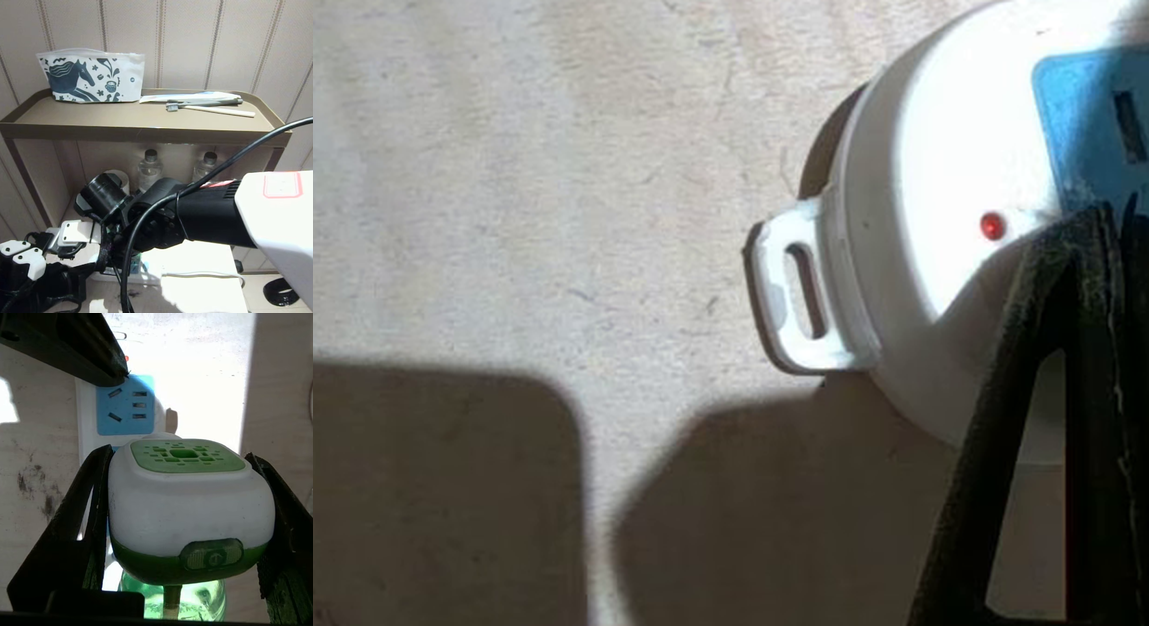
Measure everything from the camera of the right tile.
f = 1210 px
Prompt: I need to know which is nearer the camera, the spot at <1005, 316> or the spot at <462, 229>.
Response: The spot at <1005, 316>.

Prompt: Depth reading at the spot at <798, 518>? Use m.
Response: 0.140 m.

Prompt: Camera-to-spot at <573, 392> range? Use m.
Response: 0.136 m.

